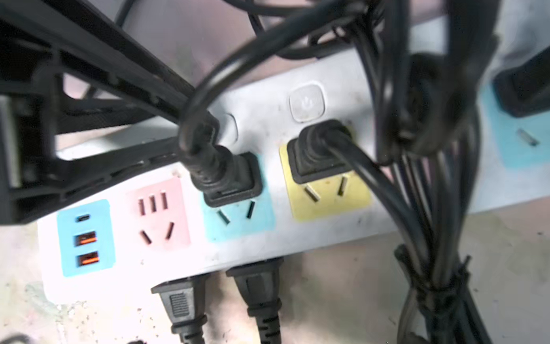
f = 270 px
How do the spot at pixel 503,97 and the spot at pixel 157,333 compare, which is closer to the camera?
=> The spot at pixel 503,97
Is it the spot at pixel 65,260 or the spot at pixel 519,125 that's closer to the camera?
=> The spot at pixel 519,125
Determine whether the spot at pixel 344,254 is located at a distance greater than 8 centimetres from the camera. (Y/N)
=> Y
What is the Euclidean distance between the spot at pixel 270,142 and the spot at pixel 65,260?
=> 12.3 centimetres
